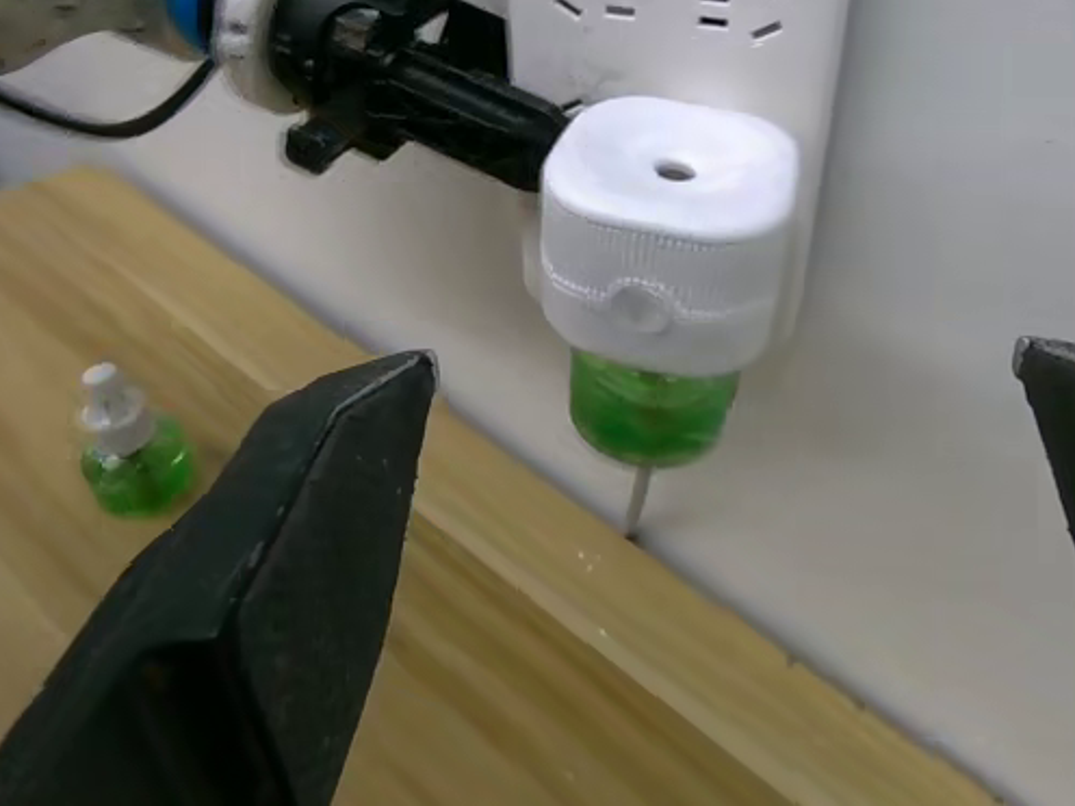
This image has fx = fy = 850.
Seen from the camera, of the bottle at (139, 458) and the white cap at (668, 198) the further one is the bottle.
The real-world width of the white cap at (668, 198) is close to 0.05 m.
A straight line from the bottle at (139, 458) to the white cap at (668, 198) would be 0.33 m long.
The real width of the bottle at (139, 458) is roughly 0.04 m.
